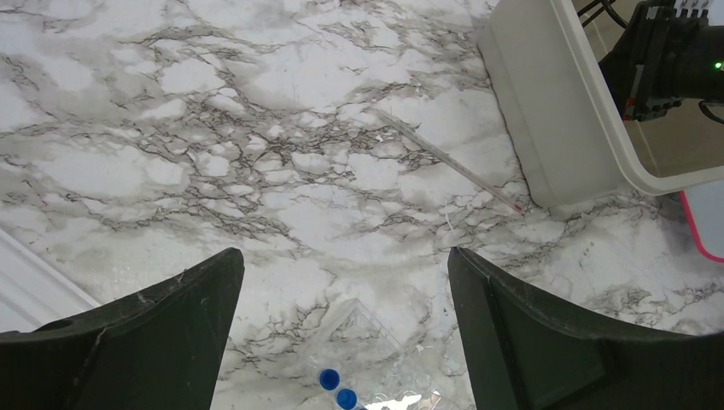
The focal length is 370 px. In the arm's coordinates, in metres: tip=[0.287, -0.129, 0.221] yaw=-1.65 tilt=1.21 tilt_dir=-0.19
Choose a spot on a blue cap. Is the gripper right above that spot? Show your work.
Blue cap: pixel (328, 375)
Going straight down, the gripper lands at: (291, 300)
Error right in the picture ≈ 0.019 m
Error up in the picture ≈ -0.057 m
Picture right, in the arm's axes = (cos(yaw), sin(yaw)) = (cos(-1.65), sin(-1.65)) = (-0.079, -0.997)
Picture up, in the arm's axes = (-sin(yaw), cos(yaw)) = (0.997, -0.079)
Move = error right · picture right + error up · picture up = 0.019 · (-0.079, -0.997) + (-0.057) · (0.997, -0.079) = (-0.058, -0.014) m
New position = tip + move = (0.287, -0.129) + (-0.058, -0.014) = (0.229, -0.143) m
Distance to move = √((-0.058)² + (-0.014)²) = 0.060 m
Lined up (within 0.02 m)? 0.060 ≥ 0.02, so no
